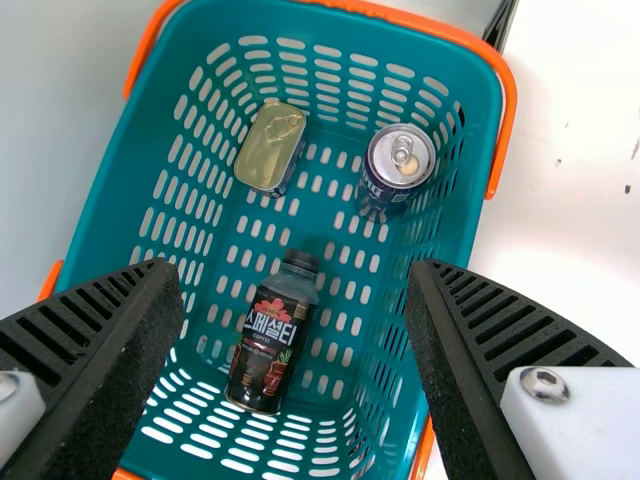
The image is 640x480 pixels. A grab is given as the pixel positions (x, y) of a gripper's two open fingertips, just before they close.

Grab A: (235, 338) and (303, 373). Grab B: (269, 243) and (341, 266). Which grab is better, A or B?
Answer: A

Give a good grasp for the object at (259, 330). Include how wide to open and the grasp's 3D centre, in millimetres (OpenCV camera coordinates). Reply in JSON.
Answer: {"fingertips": [[241, 313], [317, 340]], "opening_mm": 85, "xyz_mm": [-43, 97, 409]}

